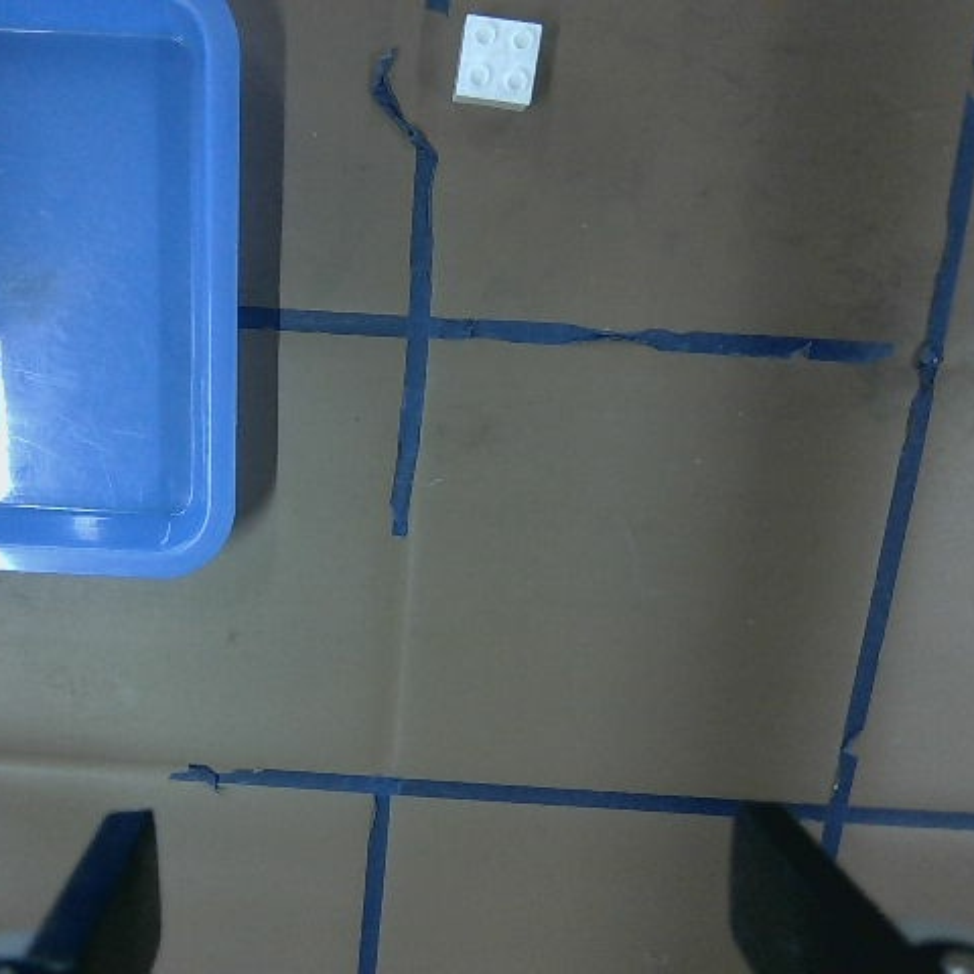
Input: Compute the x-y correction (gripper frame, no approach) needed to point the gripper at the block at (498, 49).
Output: 40 mm to the right and 217 mm up.
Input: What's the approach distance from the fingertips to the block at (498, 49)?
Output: About 247 mm.
